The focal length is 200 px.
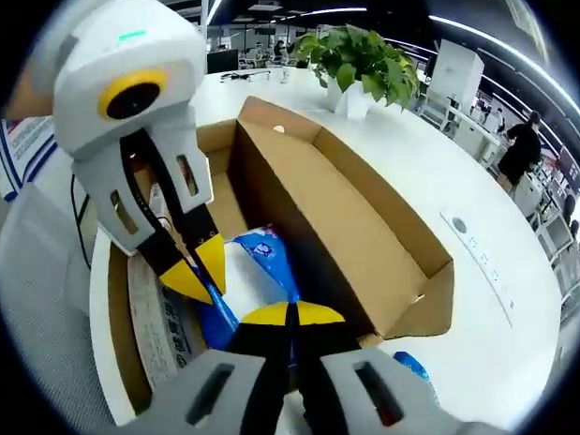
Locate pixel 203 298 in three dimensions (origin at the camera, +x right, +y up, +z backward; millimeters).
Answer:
(-59, -56, -118)

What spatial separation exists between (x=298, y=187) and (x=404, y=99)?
18.63 inches

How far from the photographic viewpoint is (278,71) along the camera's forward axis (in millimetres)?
1125

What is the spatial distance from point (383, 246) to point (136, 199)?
0.207m

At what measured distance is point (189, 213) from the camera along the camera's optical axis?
108 mm

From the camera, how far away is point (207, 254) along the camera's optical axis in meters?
0.118

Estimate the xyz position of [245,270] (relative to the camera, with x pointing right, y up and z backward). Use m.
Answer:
(-0.037, -0.044, -0.157)

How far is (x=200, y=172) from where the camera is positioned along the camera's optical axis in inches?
4.35

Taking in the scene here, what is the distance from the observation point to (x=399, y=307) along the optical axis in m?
0.115

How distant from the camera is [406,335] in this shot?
0.257 feet

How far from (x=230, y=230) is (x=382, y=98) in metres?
1.082

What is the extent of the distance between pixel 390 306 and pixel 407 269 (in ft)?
0.266

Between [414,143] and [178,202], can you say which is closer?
[178,202]

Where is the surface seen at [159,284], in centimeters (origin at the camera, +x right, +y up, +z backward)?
(-10.3, -5.3, -12.5)

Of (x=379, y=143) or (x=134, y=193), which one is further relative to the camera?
(x=379, y=143)

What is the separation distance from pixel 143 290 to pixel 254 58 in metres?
6.098

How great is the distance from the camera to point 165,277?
9.8 centimetres

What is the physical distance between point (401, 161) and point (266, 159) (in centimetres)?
35.2

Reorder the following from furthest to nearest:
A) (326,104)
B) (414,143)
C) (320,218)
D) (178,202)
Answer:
(326,104)
(414,143)
(320,218)
(178,202)

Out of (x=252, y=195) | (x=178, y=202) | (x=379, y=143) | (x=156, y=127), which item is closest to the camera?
(x=156, y=127)

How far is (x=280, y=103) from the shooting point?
0.567m

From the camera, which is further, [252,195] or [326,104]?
[326,104]

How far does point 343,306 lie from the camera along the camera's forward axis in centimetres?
11.3
